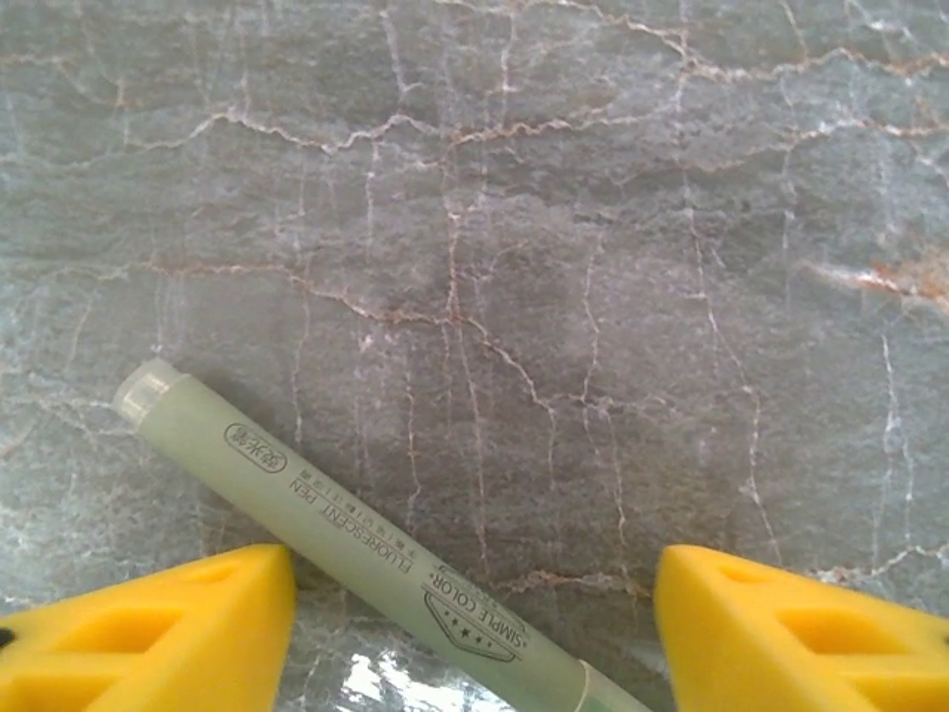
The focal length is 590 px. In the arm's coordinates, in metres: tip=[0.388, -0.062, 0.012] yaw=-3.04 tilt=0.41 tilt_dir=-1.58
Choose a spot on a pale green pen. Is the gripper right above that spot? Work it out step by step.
Pale green pen: at (343, 525)
Where the gripper would land: (474, 573)
Error right in the picture ≈ -0.019 m
Error up in the picture ≈ 0.011 m
Picture right, in the arm's axes = (cos(yaw), sin(yaw)) = (cos(-3.04), sin(-3.04)) = (-0.995, -0.101)
Picture up, in the arm's axes = (-sin(yaw), cos(yaw)) = (0.101, -0.995)
Move = error right × picture right + error up × picture up = -0.019 × (-0.995, -0.101) + 0.011 × (0.101, -0.995) = (0.020, -0.009) m
Goal = tip + move = (0.388, -0.062) + (0.020, -0.009) = (0.408, -0.071) m
Distance to move = √(0.020² + (-0.009)²) = 0.022 m
Lined up (within 0.02 m)? 0.022 ≥ 0.02, so no
